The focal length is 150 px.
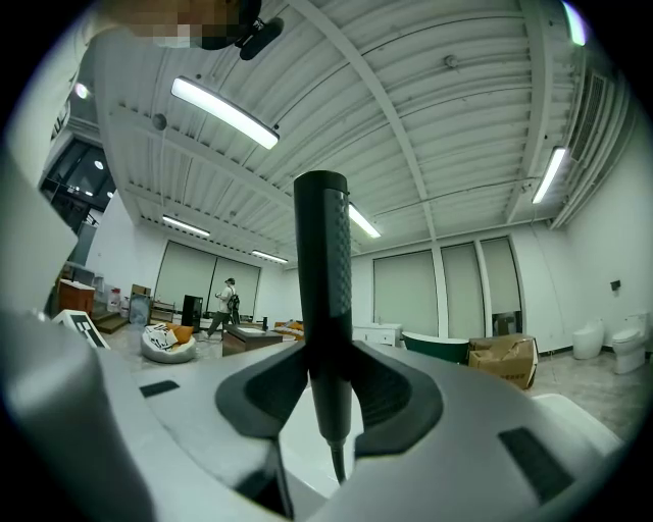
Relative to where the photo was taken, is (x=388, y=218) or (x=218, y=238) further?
(x=218, y=238)

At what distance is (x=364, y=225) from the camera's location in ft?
8.81

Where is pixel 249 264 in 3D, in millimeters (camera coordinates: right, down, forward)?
(-3008, 0, 5426)

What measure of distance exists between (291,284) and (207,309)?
3.01 metres

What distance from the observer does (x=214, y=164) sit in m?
1.54

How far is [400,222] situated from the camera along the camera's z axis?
3.09 m

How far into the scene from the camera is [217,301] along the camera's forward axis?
4424 millimetres

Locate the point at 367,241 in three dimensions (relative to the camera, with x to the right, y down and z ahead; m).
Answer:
(1.037, -0.634, 4.063)

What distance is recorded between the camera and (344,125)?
4.396 ft

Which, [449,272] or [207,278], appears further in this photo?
[207,278]

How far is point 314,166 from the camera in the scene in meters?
1.84

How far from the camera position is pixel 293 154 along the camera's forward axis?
68.16 inches

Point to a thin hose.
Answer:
[338, 466]

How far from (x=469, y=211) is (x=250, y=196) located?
4.23 meters

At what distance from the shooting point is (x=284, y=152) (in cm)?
169.3

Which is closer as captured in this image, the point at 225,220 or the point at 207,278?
the point at 225,220

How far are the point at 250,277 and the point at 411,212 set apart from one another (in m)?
5.47

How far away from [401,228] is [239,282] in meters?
5.39
